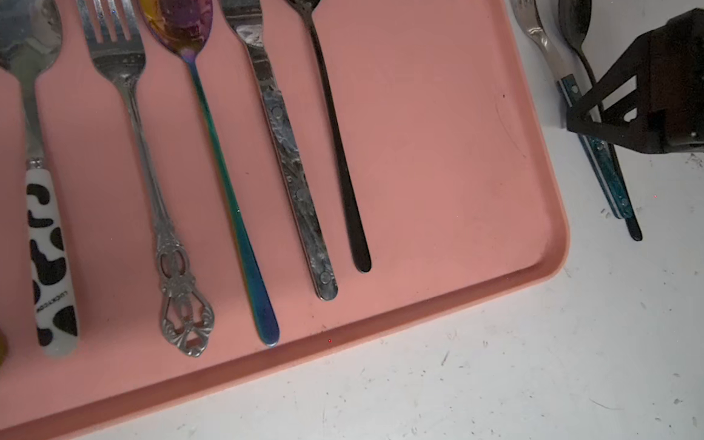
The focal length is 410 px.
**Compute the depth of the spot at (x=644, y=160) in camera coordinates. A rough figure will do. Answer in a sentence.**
The z-distance from the camera to the spot at (x=644, y=160) is 14 inches.

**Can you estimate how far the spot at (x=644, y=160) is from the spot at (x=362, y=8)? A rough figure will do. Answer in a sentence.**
The vector from the spot at (x=362, y=8) to the spot at (x=644, y=160) has a length of 11 inches.

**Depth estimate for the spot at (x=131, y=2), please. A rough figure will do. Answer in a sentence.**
The distance between the camera and the spot at (x=131, y=2) comes out to 9 inches.

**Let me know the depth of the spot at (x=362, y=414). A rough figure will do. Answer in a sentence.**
Looking through the camera, the spot at (x=362, y=414) is about 9 inches away.

